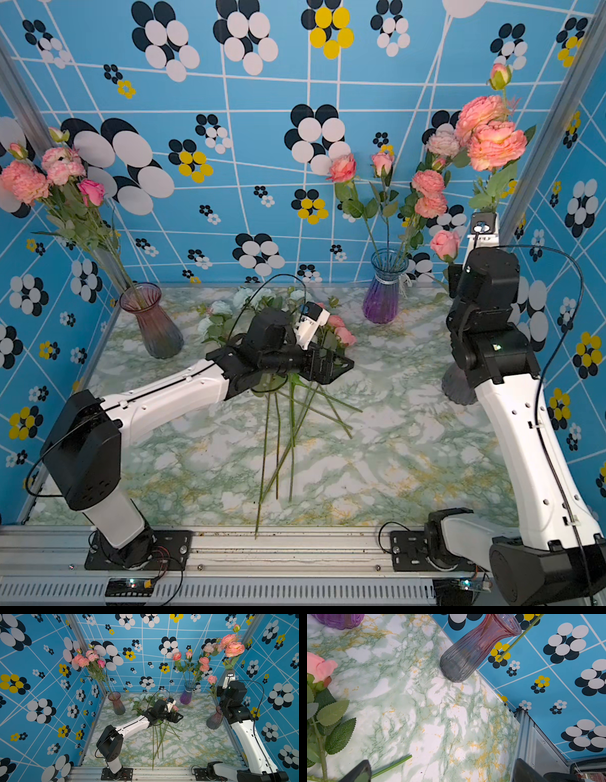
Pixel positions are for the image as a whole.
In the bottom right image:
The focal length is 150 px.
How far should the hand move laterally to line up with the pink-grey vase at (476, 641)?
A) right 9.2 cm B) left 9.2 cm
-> A)
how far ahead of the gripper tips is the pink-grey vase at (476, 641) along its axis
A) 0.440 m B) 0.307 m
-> B)
